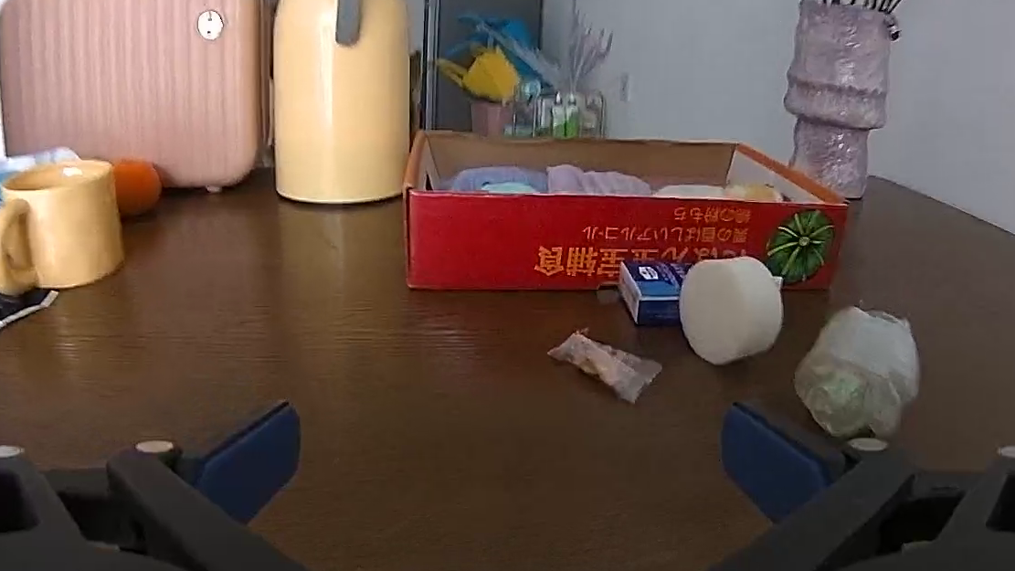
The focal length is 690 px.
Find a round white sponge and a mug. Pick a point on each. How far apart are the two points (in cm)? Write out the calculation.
Round white sponge: pixel (728, 296), depth: about 36.8 cm
Mug: pixel (53, 234), depth: about 40.9 cm
Difference in the image plane: about 45.1 cm
Depth difference = 40.9 - 36.8 = 4.1 cm
Total distance = sqrt(difference in the image plane^2 + depth difference^2) = sqrt(45.1^2 + 4.1^2) = 45.3 cm
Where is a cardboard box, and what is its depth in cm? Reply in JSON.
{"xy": [464, 242], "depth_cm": 45.5}
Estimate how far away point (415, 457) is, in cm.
29.1
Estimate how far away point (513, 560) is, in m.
0.234
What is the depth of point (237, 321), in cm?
40.8
